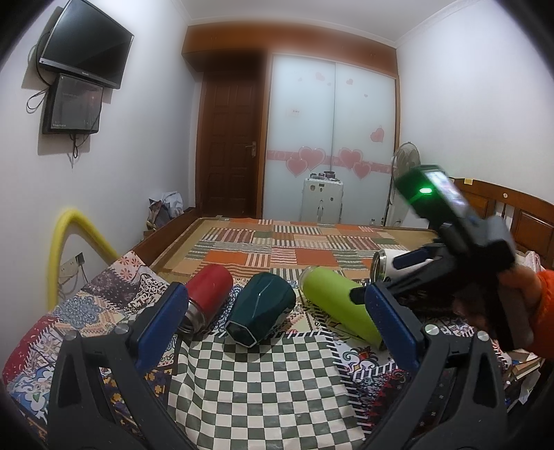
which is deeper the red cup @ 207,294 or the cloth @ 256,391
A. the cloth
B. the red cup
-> B. the red cup
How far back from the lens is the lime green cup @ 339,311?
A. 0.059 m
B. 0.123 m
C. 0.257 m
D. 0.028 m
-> C. 0.257 m
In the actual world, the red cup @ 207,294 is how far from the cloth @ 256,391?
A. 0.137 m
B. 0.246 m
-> A. 0.137 m
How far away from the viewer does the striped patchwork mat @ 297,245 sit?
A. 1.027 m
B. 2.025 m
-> A. 1.027 m
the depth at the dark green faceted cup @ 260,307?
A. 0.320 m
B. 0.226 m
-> B. 0.226 m
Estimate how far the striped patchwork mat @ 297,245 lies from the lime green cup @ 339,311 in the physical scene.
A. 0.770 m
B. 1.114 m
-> A. 0.770 m
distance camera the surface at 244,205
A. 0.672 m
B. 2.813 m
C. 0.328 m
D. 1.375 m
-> B. 2.813 m
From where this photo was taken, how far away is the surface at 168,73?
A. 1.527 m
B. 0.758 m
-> A. 1.527 m
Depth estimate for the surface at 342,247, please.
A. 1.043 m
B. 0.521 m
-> A. 1.043 m
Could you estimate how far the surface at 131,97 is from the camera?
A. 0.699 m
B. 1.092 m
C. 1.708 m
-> B. 1.092 m
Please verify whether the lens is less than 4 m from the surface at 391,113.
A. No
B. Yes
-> B. Yes
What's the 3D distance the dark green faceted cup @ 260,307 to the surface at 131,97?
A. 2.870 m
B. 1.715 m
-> B. 1.715 m
